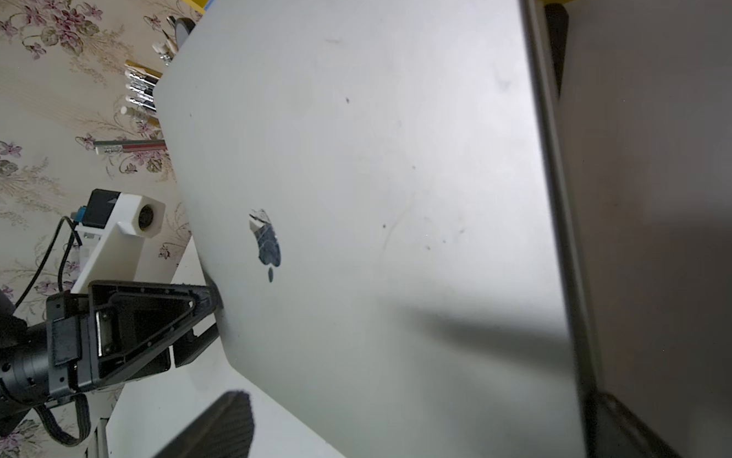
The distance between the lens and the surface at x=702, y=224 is 12cm.
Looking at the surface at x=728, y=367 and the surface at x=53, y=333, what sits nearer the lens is the surface at x=728, y=367.
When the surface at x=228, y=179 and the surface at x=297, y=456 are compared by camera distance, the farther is the surface at x=297, y=456.
